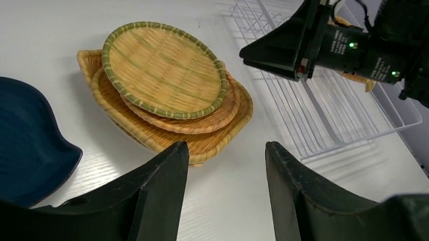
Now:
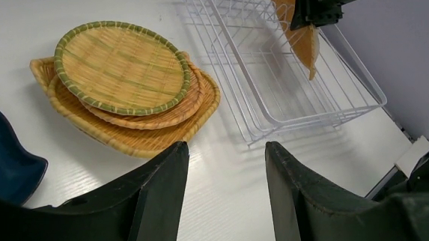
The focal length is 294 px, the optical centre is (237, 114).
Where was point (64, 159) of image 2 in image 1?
[96, 151]
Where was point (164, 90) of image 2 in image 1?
[201, 97]
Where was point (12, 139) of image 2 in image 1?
[52, 125]
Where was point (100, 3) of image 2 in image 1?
[145, 3]
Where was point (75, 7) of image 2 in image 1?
[122, 5]
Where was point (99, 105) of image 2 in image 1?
[140, 104]
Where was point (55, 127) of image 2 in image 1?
[91, 118]
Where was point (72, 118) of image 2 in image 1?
[112, 113]
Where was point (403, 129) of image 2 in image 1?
[422, 166]
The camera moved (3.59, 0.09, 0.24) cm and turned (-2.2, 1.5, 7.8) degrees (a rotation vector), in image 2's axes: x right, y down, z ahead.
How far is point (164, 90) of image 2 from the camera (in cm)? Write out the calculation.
Same point in image 1: (201, 97)
Lens distortion: small
Corrected for the turn = (201, 97) rotated by (2.2, -1.5, -7.8) degrees = (190, 91)
Shift in x = 190 - 164 = 26 px
Pixels from centre = 190 - 237 = -47 px
Depth = (focal length × move right - pixels from centre × move ahead) / shift = (294 × 3.59 - (-47) × 0.24) / 26 = (1055.46 - (-11.28)) / 26 = 1066.74 / 26 = 41.0 cm
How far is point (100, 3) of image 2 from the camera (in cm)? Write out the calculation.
Same point in image 1: (145, 3)
Lens distortion: small
Corrected for the turn = (145, 3) rotated by (2.2, -1.5, -7.8) degrees = (120, 3)
Shift in x = 120 - 100 = 20 px
Pixels from centre = 120 - 237 = -117 px
Depth = (focal length × move right - pixels from centre × move ahead) / shift = (294 × 3.59 - (-117) × 0.24) / 20 = (1055.46 - (-28.08)) / 20 = 1083.54 / 20 = 54.2 cm
